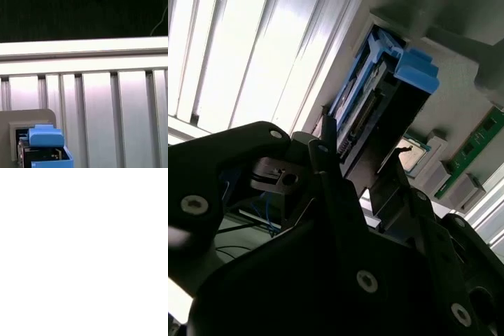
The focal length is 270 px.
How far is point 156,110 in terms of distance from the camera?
316 millimetres

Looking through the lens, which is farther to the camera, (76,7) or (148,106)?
(76,7)

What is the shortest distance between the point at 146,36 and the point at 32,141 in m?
1.155

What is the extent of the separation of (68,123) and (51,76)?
5.4 centimetres

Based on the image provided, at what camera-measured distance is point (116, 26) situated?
47.40 inches

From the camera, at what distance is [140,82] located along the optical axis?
0.316m

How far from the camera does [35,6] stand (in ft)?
3.718

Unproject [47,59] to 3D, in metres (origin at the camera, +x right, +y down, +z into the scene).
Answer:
(-0.040, -0.027, 0.297)

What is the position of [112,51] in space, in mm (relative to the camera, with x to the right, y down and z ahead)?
(30, -35, 313)

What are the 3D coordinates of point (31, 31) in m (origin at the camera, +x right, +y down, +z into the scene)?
(-0.216, -0.213, 1.112)

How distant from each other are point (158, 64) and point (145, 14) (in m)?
0.973

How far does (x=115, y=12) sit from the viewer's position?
1.213 metres

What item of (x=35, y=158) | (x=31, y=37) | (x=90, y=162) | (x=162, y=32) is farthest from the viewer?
(x=162, y=32)

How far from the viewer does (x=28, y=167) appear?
13.1 centimetres

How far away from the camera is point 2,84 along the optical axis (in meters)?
0.282

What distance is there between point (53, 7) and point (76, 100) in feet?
3.029

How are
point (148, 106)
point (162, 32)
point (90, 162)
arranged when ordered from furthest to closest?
point (162, 32)
point (148, 106)
point (90, 162)

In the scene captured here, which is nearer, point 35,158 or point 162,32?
point 35,158

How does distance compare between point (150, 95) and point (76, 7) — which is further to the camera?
point (76, 7)

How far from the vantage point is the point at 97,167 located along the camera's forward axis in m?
0.290

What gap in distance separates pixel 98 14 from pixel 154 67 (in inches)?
35.87

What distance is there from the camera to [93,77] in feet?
0.999
